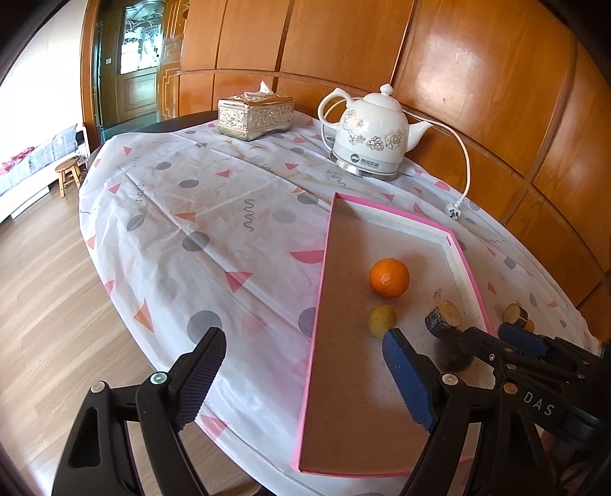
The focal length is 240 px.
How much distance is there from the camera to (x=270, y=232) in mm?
267

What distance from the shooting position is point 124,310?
19.1 centimetres

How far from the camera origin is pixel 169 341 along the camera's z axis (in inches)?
6.74

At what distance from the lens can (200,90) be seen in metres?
0.801

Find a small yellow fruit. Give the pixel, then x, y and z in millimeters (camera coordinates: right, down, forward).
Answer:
[382,319], at (65, 44, 182)

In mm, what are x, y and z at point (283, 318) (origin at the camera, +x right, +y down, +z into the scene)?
(-17, 44, 194)

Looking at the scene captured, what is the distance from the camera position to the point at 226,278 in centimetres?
21.0

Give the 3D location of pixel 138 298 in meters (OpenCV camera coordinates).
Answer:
(-0.167, 0.033, 0.194)

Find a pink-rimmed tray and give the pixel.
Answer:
(328, 268)

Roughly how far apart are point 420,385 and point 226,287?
17.6 cm

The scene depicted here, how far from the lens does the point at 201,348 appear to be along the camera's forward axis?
0.089 m

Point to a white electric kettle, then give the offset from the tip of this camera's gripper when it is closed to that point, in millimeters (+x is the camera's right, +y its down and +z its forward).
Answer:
(367, 134), offset (118, -279, 242)

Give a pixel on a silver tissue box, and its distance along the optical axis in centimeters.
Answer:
(254, 115), 43.9 centimeters

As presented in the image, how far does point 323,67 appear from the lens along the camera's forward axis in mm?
477

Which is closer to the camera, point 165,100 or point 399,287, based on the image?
point 399,287

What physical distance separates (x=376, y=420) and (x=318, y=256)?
0.172 m

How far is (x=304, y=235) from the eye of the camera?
27.4 cm

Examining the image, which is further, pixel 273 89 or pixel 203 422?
pixel 273 89

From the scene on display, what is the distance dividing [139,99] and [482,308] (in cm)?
442.4

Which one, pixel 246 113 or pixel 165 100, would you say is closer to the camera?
pixel 246 113

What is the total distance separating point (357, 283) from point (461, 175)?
1.438 ft
